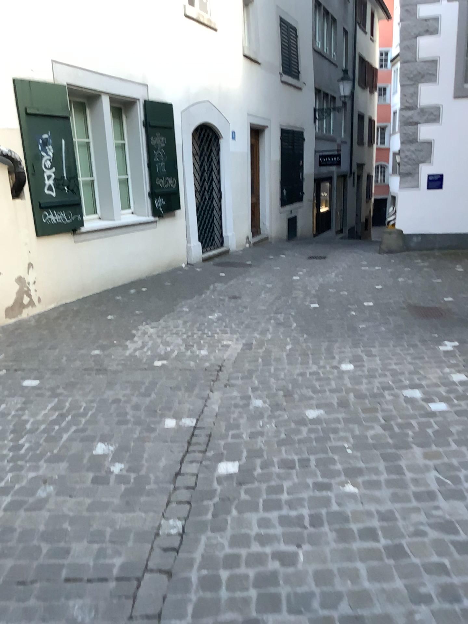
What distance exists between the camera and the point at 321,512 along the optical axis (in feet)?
7.08

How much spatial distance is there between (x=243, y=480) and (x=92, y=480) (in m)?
0.74

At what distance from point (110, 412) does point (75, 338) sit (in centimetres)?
168

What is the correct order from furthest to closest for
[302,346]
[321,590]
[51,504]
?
1. [302,346]
2. [51,504]
3. [321,590]

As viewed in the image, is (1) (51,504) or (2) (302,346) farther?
(2) (302,346)

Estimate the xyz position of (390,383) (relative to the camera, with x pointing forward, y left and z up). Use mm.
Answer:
(3424, -1039, -513)

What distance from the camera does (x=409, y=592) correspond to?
5.53ft

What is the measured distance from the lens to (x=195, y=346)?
15.0 feet

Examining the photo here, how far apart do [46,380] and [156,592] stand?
2.34 meters

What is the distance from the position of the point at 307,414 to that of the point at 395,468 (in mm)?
740

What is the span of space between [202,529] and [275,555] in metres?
0.35

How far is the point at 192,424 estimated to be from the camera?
10.2ft

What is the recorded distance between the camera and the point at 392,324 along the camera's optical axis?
15.7 feet

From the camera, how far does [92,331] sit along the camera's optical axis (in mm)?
4996

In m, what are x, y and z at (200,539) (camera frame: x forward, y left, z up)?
(2.07, 0.13, -0.93)

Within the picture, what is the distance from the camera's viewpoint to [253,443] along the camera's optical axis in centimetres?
281

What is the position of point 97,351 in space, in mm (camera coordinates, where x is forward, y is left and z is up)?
(4453, 1165, -395)

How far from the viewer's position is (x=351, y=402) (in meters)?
3.19

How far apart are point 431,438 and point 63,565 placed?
183 centimetres

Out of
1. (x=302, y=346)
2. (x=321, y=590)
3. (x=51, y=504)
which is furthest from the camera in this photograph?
(x=302, y=346)

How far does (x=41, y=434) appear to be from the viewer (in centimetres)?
300
